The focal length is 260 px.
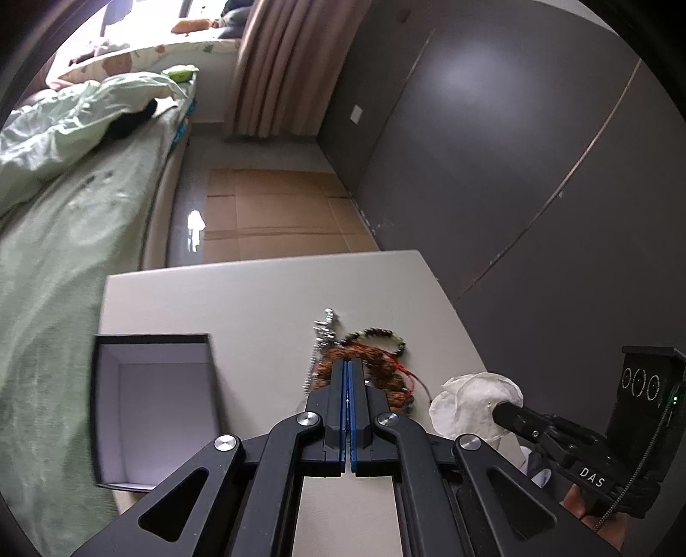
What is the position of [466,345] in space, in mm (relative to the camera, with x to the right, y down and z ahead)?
(163, 65, 325)

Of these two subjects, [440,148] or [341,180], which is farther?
[341,180]

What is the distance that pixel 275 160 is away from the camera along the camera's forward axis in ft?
4.166

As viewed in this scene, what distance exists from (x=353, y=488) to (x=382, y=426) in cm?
17.0

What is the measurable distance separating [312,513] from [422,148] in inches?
38.59

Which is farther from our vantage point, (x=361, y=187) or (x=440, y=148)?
(x=361, y=187)

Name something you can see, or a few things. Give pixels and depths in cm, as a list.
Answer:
- open black box (154,340): 16.0 cm

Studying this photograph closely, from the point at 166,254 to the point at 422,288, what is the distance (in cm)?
82.7

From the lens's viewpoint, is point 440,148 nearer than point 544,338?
No

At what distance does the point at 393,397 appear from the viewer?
0.772 feet

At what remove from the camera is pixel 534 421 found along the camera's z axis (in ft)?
0.451

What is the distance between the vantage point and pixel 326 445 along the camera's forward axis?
0.239ft

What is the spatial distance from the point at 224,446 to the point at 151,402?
17.8cm

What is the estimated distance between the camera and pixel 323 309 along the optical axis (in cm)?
29.1

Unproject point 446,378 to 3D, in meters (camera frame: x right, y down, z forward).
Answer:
(0.121, 0.096, 0.289)

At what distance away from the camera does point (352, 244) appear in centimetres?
105.0

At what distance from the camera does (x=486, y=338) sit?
0.671 m

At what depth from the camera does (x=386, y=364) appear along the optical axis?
0.245 m
